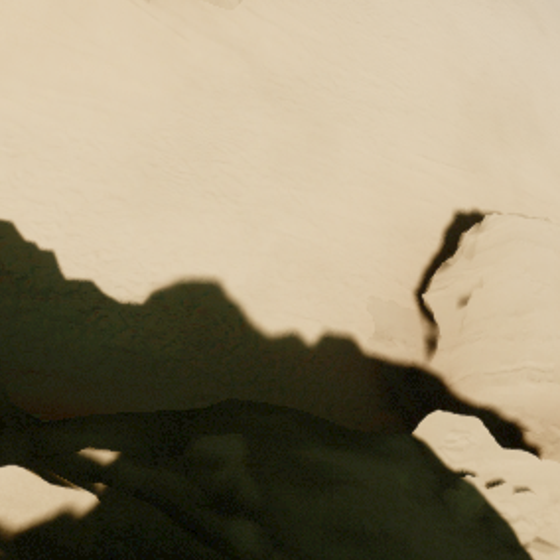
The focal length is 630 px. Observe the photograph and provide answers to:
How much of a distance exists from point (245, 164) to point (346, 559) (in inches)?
665

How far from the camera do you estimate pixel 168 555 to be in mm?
8723

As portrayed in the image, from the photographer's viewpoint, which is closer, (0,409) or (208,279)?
(0,409)

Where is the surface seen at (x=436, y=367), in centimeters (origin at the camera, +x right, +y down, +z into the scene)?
(632, 348, 2430)

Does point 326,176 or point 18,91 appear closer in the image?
point 18,91

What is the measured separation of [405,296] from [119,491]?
19.5 metres

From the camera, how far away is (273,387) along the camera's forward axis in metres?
22.5

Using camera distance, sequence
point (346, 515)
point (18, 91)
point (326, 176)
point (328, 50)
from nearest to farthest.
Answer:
point (346, 515) < point (18, 91) < point (326, 176) < point (328, 50)

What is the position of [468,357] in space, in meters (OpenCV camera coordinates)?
(7.40, 3.02, 23.59)

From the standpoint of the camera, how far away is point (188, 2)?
25.8 metres

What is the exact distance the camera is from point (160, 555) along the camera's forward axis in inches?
338

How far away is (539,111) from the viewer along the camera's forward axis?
36170mm

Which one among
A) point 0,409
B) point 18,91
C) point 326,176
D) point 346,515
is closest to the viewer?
point 0,409

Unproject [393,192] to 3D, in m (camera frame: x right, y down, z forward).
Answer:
(5.22, -3.93, 27.75)

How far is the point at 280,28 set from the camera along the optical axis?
27826mm

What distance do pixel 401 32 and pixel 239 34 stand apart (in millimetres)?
9697

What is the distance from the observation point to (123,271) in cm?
2203

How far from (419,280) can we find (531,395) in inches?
269

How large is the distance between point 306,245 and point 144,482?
54.6 feet

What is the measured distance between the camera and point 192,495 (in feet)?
32.1

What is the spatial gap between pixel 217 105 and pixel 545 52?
2644cm

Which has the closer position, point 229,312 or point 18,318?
point 18,318

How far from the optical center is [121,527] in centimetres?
815
